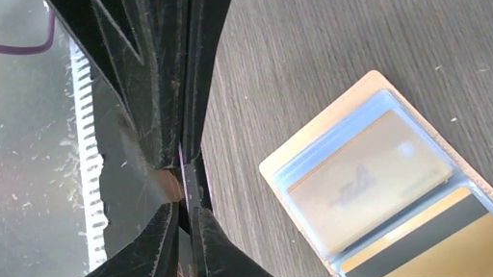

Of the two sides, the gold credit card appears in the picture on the right.
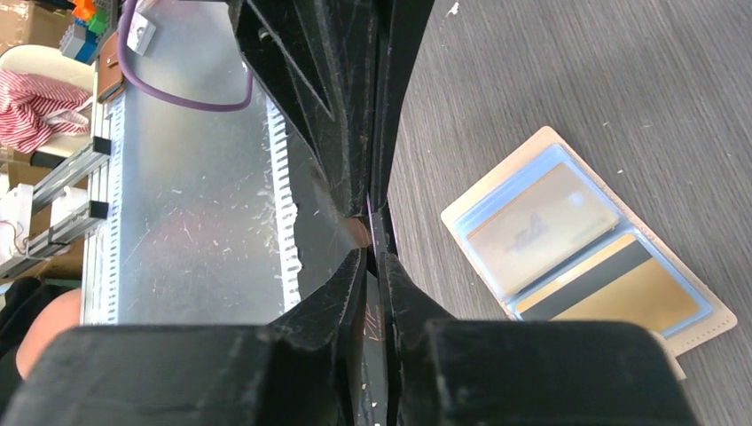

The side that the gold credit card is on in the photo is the right.
